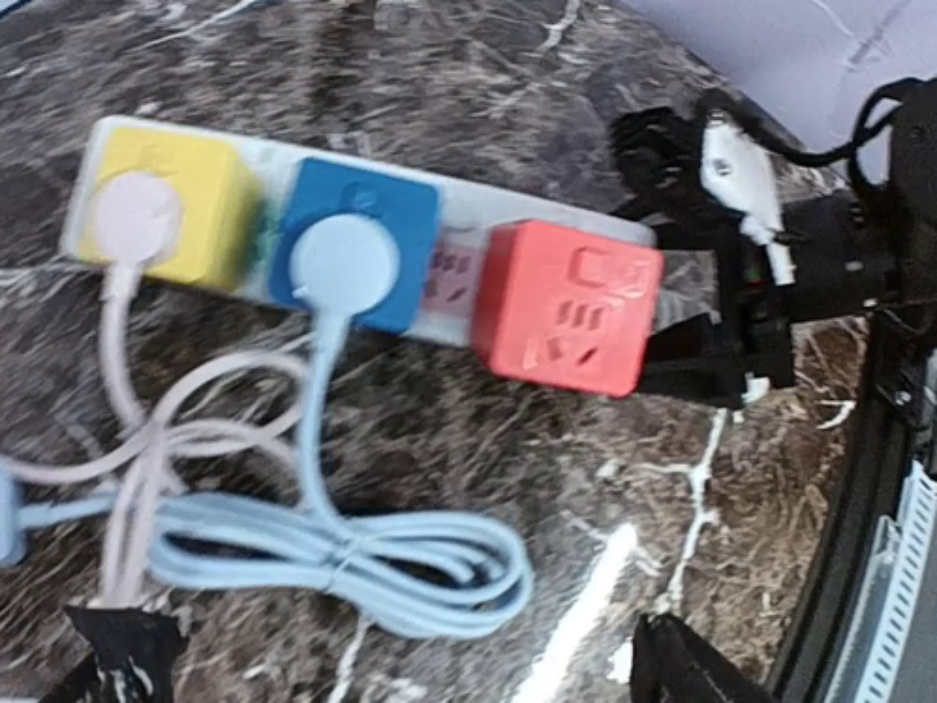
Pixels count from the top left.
Moving the white round plug at [134, 211] the greatest distance sideways to touch a side border, which border, right or left, would it touch?
(a) left (b) right

b

In the camera's view, which direction should the gripper travel to get farther from the red cube at [569, 307], right or left?
(a) right (b) left

b

As the wrist camera sees it, which direction, right or left, brings the gripper toward contact with the white round plug at [134, 211]?
(a) right (b) left

b

To pass between the yellow cube at [177, 203] and the red cube at [569, 307] without going around either, which side of the yellow cube at [177, 203] should the fingers skim past, right or left?
(a) left (b) right

b

To slide the yellow cube at [177, 203] away from the light blue round plug at [346, 264], which way should I push it, right or left, from the camera's view?
(a) left (b) right

a

